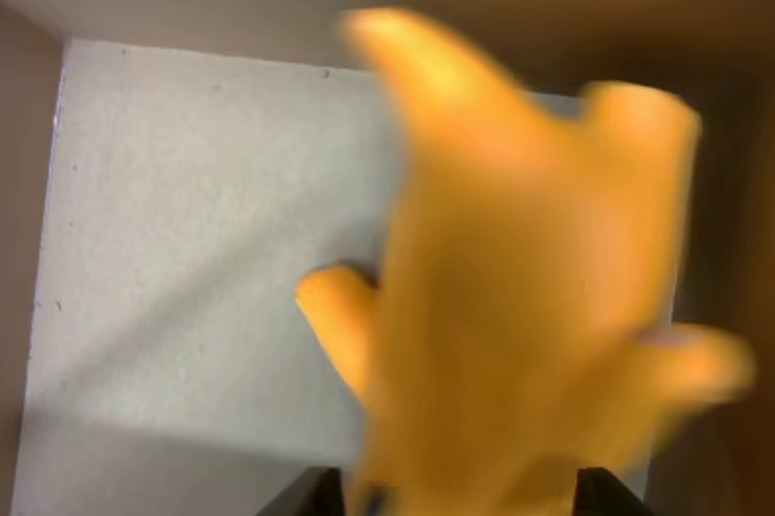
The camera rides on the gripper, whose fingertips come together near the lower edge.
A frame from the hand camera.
For pointing at the container at column 112, row 140, the required shift in the wrist image is up.
The up/down offset of the yellow-orange toy at column 522, row 373 from the tool axis, in the gripper's frame, is 0.009 metres up.
In the pointing direction, the distance still to close between the jaws and the yellow-orange toy at column 522, row 373 is 0.021 metres.
Looking down the gripper's axis, the fingertips are behind the container at column 112, row 140 by 0.111 metres.
